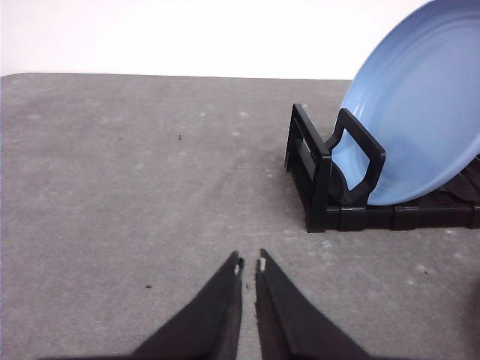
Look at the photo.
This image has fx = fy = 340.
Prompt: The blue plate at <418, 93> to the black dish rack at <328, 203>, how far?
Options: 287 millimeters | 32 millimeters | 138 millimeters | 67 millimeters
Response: 138 millimeters

